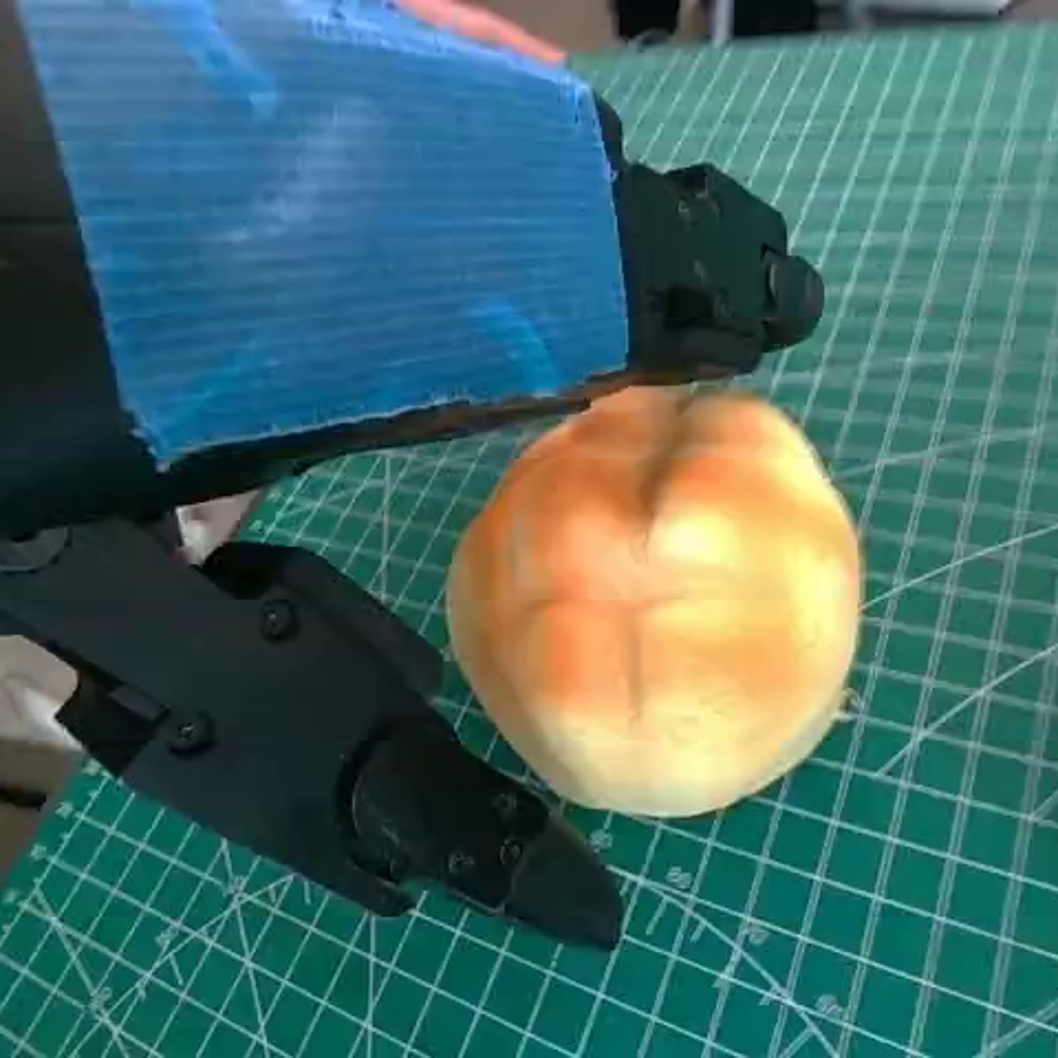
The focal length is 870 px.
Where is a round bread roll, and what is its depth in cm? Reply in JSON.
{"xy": [655, 583], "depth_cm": 13.0}
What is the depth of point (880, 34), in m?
0.280
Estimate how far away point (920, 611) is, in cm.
16.6
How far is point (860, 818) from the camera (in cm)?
14.9
